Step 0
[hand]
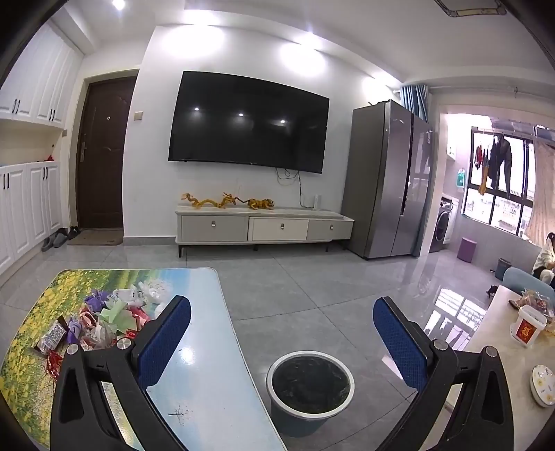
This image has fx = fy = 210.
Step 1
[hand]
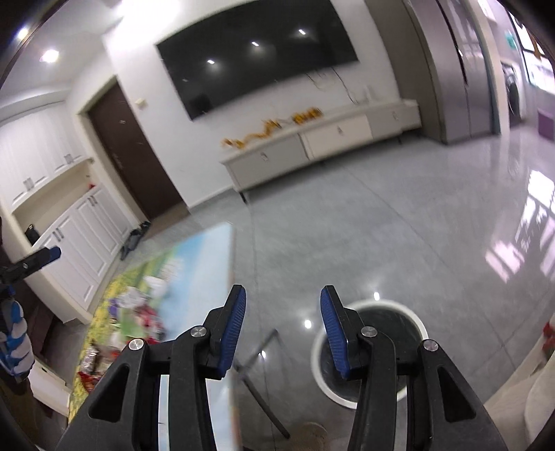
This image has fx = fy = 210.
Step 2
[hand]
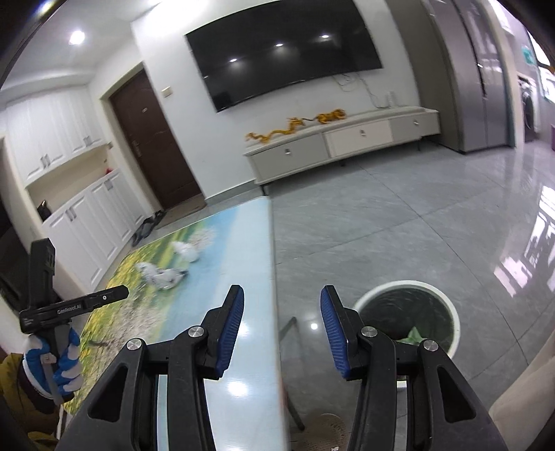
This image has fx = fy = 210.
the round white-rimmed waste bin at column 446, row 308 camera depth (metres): 0.3
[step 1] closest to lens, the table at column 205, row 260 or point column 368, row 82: table at column 205, row 260
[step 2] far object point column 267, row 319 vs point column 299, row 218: point column 299, row 218
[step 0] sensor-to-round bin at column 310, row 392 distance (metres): 0.6
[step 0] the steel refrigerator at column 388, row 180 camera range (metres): 1.9
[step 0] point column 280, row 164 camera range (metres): 2.0
